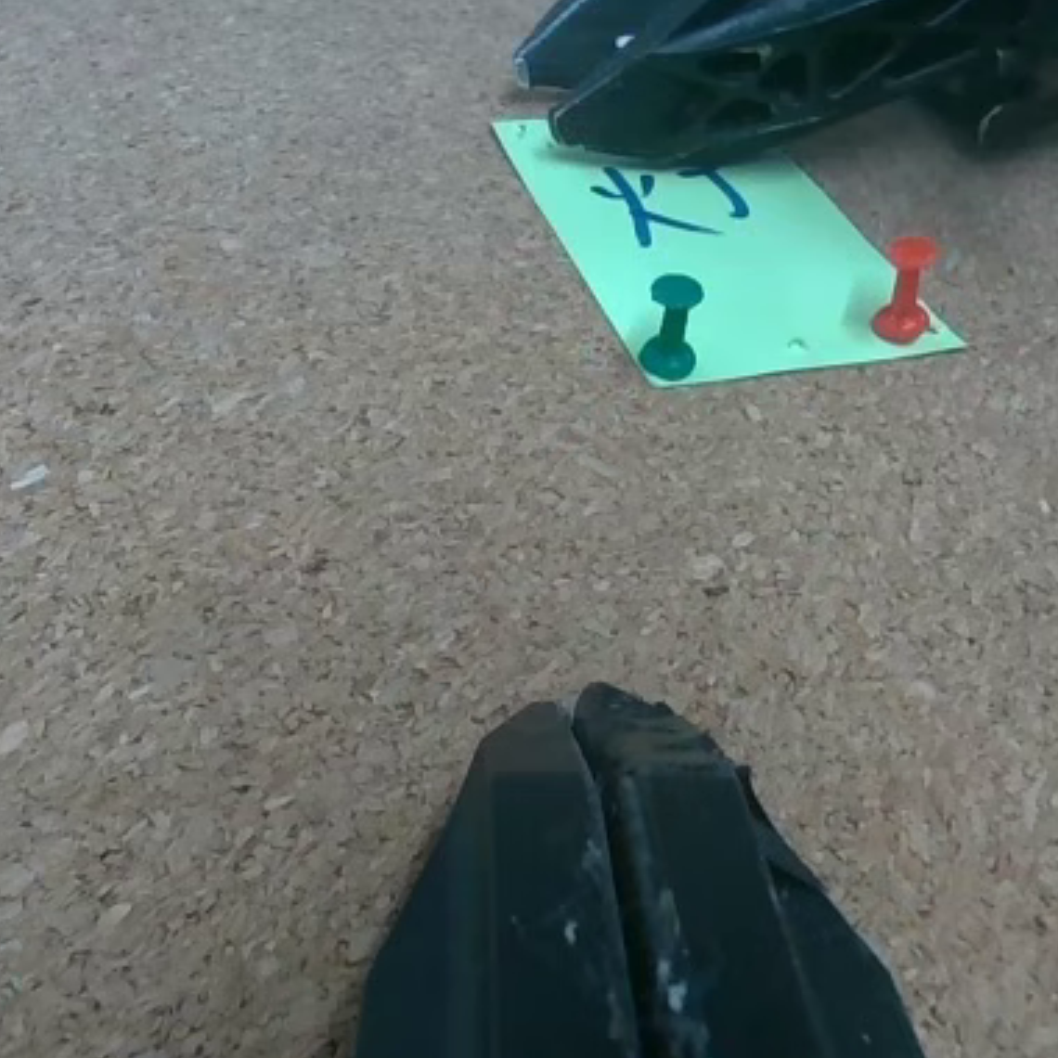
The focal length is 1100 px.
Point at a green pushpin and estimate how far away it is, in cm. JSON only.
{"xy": [666, 357], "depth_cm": 14.7}
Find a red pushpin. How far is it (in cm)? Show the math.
Position in the image: (900, 318)
Edges: (899, 344), (912, 239)
Size in pixels = √((912 - 899)² + (344 - 239)²) = 106 px
Real size ≈ 1.4 cm
Depth = focal length × real size / size in pixels = 1100 × 1.4 / 106 = 14.5 cm
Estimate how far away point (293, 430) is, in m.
0.133
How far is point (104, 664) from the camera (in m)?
0.108
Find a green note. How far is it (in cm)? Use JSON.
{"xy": [797, 288], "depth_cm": 16.3}
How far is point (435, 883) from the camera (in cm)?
7.9
